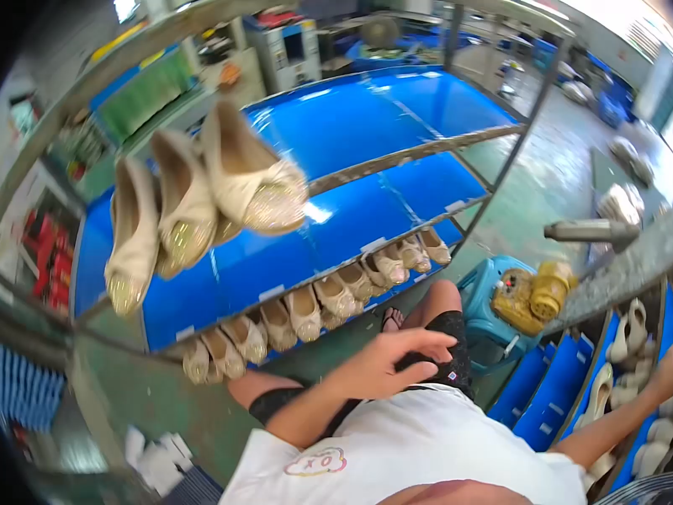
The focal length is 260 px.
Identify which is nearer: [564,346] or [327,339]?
[564,346]

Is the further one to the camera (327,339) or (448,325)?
(327,339)

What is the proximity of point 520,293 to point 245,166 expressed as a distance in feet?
2.627

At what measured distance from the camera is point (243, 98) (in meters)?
1.638

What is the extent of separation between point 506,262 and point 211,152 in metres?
0.941

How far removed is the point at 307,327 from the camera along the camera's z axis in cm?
64.4

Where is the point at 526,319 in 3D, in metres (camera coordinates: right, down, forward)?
(0.573, 0.204, 0.610)

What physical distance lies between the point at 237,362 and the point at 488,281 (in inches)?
32.01

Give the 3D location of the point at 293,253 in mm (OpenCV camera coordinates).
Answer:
(-112, 3, 670)

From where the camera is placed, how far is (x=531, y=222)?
1.304 m

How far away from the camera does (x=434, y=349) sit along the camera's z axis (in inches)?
11.98

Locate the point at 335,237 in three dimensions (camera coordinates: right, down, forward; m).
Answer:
(-0.003, -0.039, 0.684)

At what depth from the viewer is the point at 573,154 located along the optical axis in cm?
159.1

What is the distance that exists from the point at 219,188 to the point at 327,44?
2.235m

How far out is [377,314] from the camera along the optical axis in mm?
1192

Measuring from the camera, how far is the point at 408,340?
0.977ft

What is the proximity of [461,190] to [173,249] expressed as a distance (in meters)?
0.780

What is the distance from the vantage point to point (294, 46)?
6.105 ft

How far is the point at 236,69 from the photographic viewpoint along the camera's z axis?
1438 millimetres

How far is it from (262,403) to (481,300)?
73.8 centimetres
